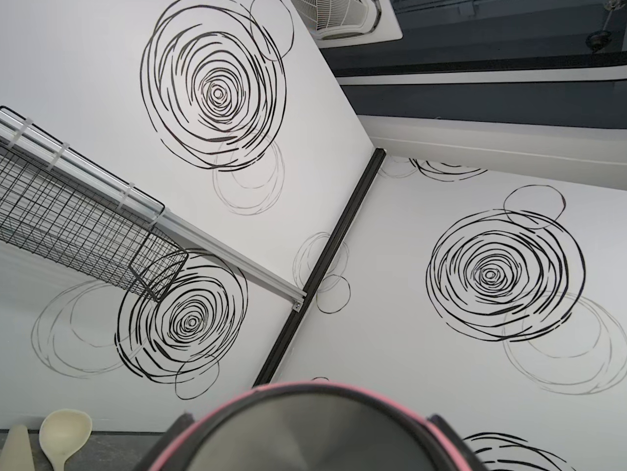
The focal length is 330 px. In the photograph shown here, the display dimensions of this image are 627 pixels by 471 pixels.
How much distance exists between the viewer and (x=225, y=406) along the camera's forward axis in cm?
8.1

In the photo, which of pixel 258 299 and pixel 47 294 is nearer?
pixel 47 294

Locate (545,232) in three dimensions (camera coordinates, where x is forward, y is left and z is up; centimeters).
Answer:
(76.1, -53.4, 0.6)

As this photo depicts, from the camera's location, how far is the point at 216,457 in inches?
2.90

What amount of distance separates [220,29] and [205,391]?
80.0 cm

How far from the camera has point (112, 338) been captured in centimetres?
66.5

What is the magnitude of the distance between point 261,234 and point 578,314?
716mm

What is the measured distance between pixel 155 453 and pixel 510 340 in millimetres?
802

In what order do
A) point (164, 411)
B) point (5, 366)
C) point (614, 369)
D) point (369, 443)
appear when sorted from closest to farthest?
point (369, 443), point (5, 366), point (614, 369), point (164, 411)

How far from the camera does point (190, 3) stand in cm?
60.7

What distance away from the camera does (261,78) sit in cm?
74.7

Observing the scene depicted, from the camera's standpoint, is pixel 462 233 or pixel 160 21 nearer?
pixel 160 21

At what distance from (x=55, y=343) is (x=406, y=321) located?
75.5 cm

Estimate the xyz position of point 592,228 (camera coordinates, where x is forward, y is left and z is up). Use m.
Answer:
(0.716, -0.602, 0.013)

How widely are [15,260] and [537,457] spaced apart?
0.973m

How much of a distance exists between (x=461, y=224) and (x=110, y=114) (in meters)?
0.818

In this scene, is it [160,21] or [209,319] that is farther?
[209,319]

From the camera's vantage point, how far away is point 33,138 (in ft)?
1.557

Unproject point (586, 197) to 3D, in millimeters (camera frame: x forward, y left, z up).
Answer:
(747, -614, 80)

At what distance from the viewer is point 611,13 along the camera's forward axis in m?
1.759

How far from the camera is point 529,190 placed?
81.9 centimetres

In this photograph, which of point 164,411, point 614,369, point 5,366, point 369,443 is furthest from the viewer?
point 164,411

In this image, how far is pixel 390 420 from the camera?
3.23 inches
